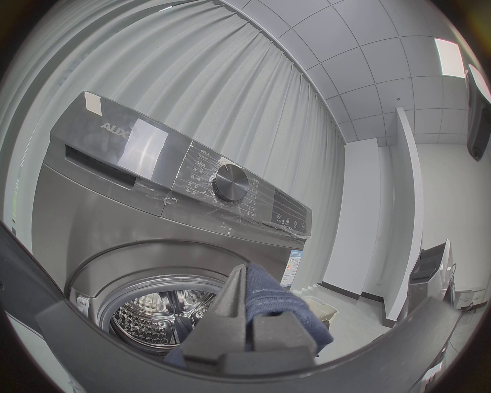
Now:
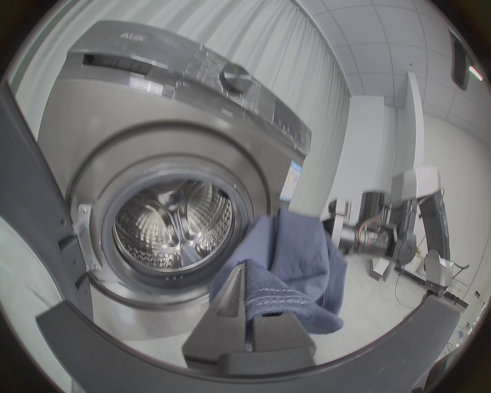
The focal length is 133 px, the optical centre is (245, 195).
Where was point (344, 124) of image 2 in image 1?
[342, 173]
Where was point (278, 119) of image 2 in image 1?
[277, 215]
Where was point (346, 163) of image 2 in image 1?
[348, 211]
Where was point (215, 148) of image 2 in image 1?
[210, 257]
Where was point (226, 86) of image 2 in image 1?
[220, 196]
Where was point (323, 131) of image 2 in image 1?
[322, 185]
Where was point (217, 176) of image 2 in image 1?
[212, 284]
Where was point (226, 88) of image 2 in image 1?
[220, 199]
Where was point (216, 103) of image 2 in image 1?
[209, 217]
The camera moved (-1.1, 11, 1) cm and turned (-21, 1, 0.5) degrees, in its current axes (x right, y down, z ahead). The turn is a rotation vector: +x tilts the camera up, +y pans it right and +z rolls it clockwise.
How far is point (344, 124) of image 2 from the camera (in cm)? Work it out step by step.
In image 1: (342, 173)
Lens distortion: too large to triangulate
Depth by eye ≈ 198.6 cm
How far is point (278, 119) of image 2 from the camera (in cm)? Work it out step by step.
In image 1: (277, 215)
Lens distortion: too large to triangulate
Depth by eye ≈ 27.0 cm
